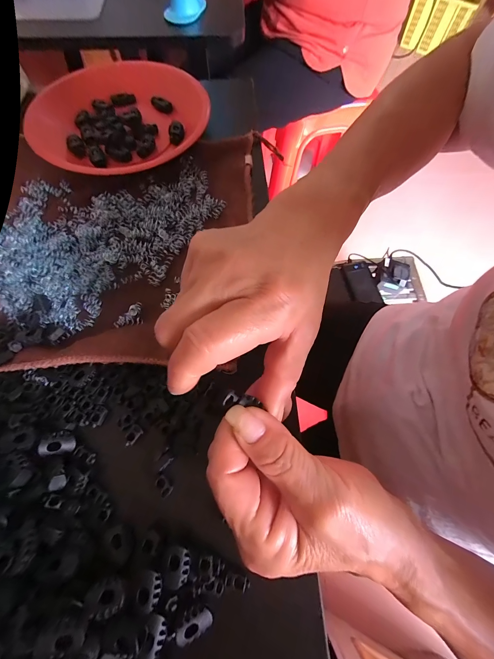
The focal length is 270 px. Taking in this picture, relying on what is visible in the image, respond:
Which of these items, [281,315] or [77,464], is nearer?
[281,315]

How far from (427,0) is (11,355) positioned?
2.734 meters

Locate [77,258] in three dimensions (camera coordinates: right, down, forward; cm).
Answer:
(-15.6, -6.5, 24.5)

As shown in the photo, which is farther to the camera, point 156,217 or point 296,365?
point 156,217

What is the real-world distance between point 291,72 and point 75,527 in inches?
37.74

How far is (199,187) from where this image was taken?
0.927 feet

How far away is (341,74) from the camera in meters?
0.686

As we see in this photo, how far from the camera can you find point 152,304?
0.236 meters

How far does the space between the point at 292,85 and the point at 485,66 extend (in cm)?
68.4

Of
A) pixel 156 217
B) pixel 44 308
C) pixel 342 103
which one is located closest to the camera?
pixel 44 308

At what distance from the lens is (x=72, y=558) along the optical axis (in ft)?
0.515

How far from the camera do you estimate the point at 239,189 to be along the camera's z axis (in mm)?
283

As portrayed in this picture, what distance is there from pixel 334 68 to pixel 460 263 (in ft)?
2.079

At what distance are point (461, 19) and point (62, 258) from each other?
240.0 cm

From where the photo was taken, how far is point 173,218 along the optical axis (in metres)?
0.266

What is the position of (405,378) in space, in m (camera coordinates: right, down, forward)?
(0.166, 0.052, 0.278)

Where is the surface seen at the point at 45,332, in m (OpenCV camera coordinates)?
(-0.167, 0.003, 0.221)

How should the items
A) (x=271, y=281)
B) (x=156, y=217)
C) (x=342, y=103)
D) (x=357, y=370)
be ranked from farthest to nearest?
1. (x=342, y=103)
2. (x=357, y=370)
3. (x=156, y=217)
4. (x=271, y=281)

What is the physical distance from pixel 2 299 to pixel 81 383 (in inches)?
4.29

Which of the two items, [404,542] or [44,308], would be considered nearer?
[404,542]

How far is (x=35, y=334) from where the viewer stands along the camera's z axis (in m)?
0.219

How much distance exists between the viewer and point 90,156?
0.291 meters

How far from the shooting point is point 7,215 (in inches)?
10.50
